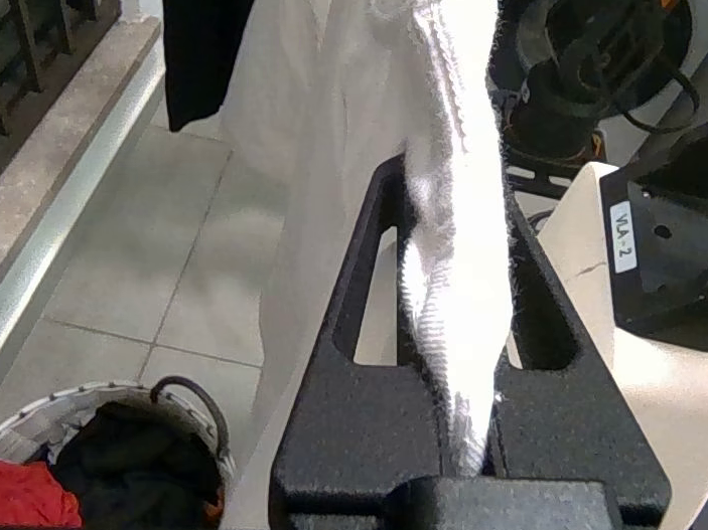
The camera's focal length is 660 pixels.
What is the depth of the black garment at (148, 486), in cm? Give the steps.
Actual span ≈ 21.4 cm
Endpoints: (68, 442), (205, 517)
Span in the image = √((205 − 68)² + (517 − 442)²) = 156 px
Distance from the camera = focal length × actual span ÷ span in the image = 660 × 21.4 ÷ 156 = 90.5 cm
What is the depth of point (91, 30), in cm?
138.8
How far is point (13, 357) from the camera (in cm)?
120.5
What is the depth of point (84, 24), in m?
1.388
